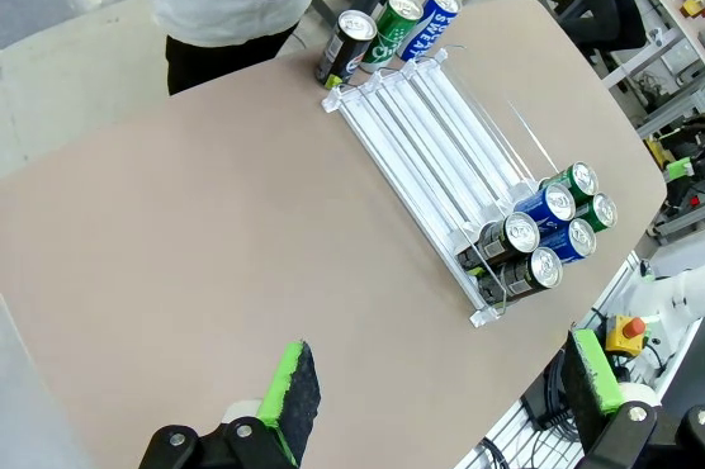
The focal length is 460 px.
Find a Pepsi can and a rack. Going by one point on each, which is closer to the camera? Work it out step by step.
Pepsi can: pixel (550, 205), depth ~ 55.5 cm
Rack: pixel (438, 147), depth ~ 68.2 cm
Comparison: 55.5 < 68.2
Closer: Pepsi can
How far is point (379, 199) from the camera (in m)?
0.612
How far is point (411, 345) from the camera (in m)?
0.561
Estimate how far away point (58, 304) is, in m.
0.386
